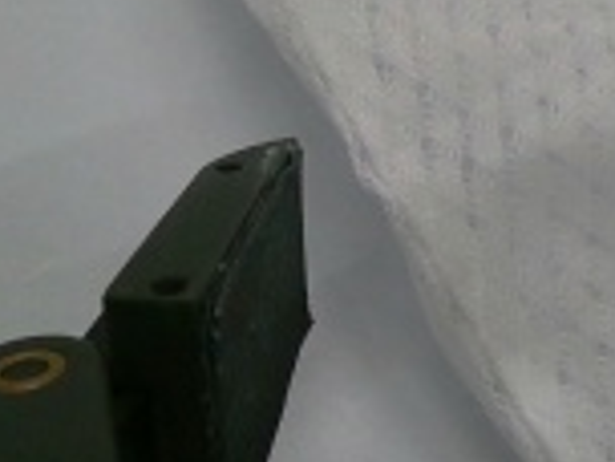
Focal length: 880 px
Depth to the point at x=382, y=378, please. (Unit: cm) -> 14.1
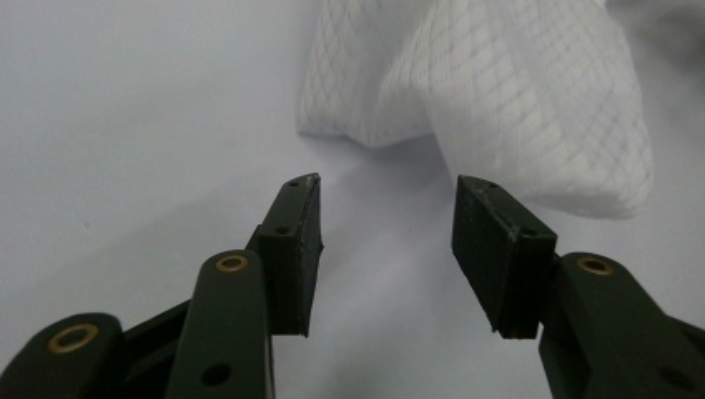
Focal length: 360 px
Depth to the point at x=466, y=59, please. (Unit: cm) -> 11.0
